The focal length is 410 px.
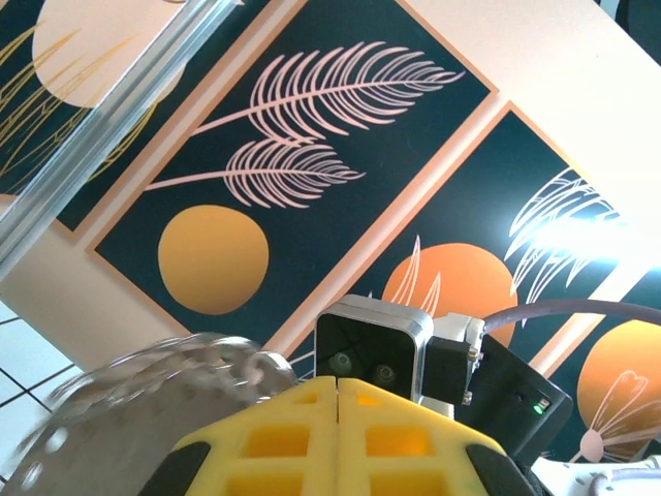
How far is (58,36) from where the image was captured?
1.512 feet

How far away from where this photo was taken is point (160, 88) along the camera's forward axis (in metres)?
0.63

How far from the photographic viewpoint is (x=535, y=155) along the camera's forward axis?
0.65 meters

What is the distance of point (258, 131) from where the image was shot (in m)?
0.64

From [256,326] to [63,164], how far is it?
0.38 metres

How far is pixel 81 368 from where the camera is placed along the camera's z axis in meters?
0.59

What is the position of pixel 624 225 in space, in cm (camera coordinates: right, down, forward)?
(48.5, -4.0, 66.3)

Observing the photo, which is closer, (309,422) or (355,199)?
(309,422)

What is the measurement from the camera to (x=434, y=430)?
0.07 metres

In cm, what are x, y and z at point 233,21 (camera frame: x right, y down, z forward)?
(-14.7, -35.6, 63.0)

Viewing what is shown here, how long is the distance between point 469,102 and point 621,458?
654mm

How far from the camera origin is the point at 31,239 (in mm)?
641

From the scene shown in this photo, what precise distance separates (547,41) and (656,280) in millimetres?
429

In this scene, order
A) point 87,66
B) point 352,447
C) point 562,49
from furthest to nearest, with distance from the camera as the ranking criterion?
point 562,49 > point 87,66 > point 352,447

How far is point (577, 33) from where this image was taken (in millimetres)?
639

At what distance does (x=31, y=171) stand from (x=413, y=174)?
22.53 inches

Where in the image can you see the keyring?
(155,408)

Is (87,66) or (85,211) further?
(85,211)
